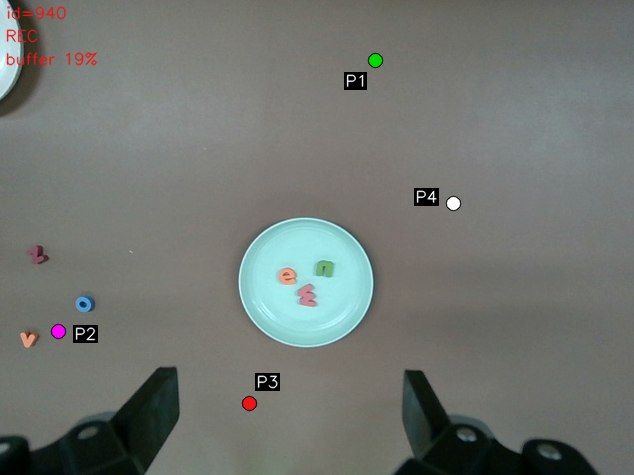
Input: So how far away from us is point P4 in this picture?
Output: About 56.2 cm.
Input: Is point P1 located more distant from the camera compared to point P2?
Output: Nope.
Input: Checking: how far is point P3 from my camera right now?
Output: About 62.5 cm.
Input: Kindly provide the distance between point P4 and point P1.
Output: About 23.1 cm.
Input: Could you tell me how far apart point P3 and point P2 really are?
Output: About 32.8 cm.
